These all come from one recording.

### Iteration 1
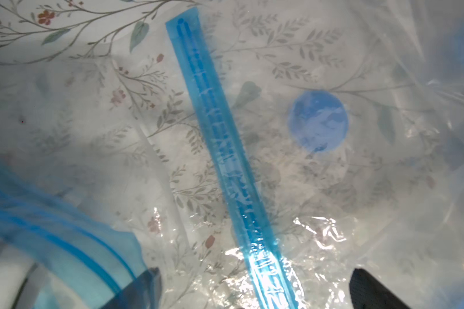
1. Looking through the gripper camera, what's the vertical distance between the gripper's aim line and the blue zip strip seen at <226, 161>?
up by 1.7 cm
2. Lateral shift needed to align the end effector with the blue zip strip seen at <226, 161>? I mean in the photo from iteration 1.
left by 3.0 cm

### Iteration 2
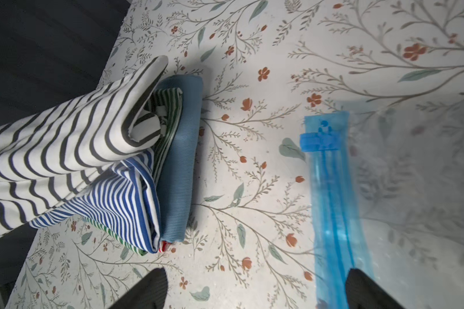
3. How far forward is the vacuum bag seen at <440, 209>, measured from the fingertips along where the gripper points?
~5.7 cm
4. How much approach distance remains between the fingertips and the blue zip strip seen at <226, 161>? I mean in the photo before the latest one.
~9.6 cm
